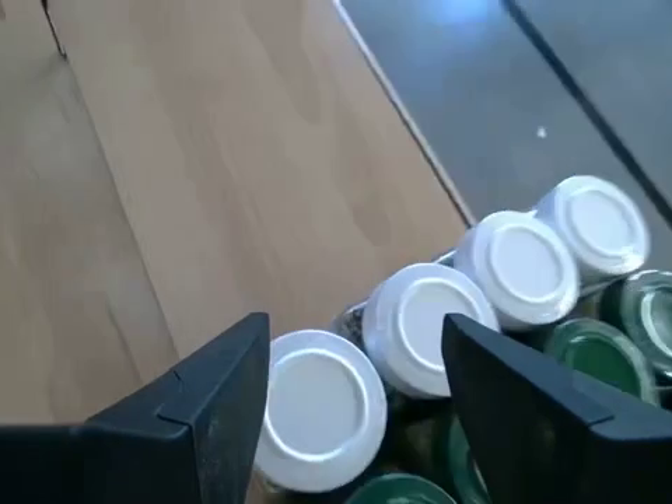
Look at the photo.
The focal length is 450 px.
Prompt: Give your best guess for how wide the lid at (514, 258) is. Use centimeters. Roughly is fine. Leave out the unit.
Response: 4

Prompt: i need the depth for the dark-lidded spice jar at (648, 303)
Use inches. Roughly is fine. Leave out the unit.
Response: 7

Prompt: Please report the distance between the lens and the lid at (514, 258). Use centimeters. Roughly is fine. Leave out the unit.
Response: 16

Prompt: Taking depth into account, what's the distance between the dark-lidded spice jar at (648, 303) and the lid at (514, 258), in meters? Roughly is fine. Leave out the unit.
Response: 0.06

